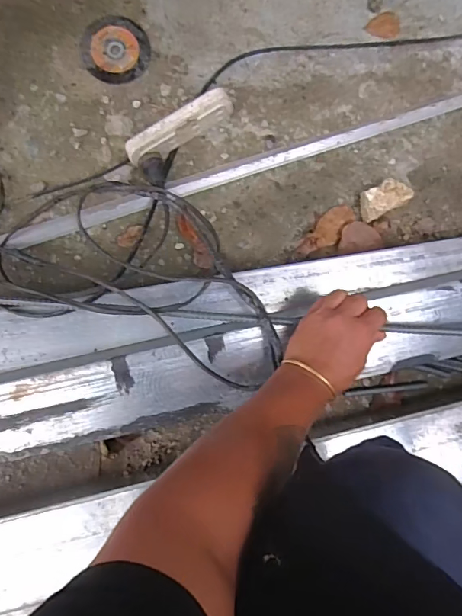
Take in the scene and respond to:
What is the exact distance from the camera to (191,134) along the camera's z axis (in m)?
0.635

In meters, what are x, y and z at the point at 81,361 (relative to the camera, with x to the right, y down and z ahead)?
(-0.180, 0.065, 0.526)

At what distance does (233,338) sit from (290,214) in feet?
0.784

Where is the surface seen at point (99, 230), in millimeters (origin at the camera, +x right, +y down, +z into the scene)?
(-189, -111, 629)

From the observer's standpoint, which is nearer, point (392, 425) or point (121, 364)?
point (121, 364)

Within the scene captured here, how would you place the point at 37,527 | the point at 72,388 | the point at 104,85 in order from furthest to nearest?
the point at 104,85
the point at 37,527
the point at 72,388

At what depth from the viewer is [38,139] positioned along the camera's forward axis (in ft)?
2.070

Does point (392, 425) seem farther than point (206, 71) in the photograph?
No

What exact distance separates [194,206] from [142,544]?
1.591ft

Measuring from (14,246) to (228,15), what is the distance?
18.59 inches

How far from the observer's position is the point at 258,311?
528 millimetres

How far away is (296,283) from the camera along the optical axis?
59.5 centimetres

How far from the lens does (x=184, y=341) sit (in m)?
0.525

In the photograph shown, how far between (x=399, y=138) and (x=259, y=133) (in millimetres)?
220

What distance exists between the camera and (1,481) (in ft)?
1.991

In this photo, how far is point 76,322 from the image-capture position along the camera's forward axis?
568 millimetres

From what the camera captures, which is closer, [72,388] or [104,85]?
[72,388]

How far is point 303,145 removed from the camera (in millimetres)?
672

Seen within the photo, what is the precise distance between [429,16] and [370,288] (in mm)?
460

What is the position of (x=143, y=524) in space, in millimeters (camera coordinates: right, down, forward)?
(-53, 133, 268)

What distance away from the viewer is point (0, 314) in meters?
0.561

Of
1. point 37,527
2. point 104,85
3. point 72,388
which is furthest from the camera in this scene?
point 104,85

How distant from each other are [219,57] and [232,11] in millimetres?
74
